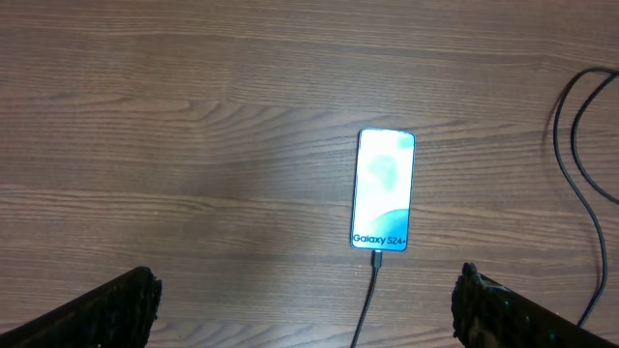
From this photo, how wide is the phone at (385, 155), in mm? Approximately 75 millimeters.
